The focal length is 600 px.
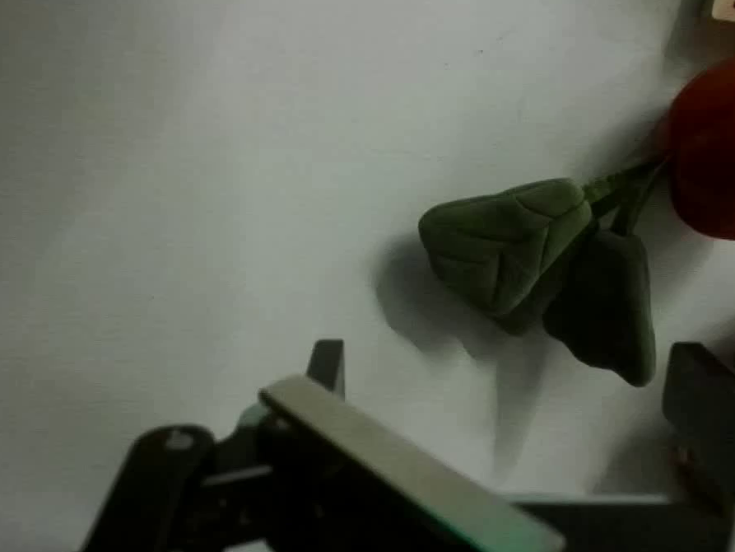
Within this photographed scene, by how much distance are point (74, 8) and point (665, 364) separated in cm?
36.4

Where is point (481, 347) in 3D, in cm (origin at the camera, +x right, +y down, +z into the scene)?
(6.7, 4.2, 35.0)

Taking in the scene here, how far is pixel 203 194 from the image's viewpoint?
0.323 metres

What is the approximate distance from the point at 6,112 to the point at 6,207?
0.171 feet

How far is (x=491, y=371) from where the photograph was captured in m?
0.357

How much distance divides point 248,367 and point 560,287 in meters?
0.188

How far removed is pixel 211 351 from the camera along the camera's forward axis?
36.4cm

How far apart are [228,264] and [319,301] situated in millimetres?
55

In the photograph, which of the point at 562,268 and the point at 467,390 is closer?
the point at 562,268

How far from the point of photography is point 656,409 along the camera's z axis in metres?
0.361

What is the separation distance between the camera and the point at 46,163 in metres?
0.322

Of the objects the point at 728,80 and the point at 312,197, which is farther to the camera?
the point at 312,197

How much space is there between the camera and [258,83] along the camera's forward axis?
0.971 feet

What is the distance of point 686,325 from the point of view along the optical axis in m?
0.335

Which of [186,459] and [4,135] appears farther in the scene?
[4,135]

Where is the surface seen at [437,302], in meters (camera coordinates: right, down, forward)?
(0.040, 0.015, 0.340)

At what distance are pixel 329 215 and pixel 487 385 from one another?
0.461 feet

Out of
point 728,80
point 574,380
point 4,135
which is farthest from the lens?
point 574,380

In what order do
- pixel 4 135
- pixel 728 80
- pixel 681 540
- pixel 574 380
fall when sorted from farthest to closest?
pixel 574 380
pixel 4 135
pixel 728 80
pixel 681 540

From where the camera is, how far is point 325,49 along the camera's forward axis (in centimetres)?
28.7

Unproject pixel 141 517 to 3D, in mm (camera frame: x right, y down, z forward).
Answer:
(-31, 33, 85)

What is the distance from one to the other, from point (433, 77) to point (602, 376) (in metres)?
0.200

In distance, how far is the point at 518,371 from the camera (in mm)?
356
